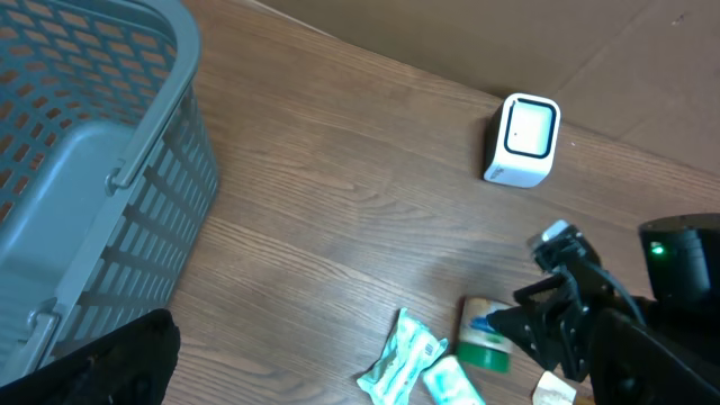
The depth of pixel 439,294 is 0.531 m.
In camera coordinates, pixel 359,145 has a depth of 0.593 m.
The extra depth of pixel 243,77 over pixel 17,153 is 0.147 m.
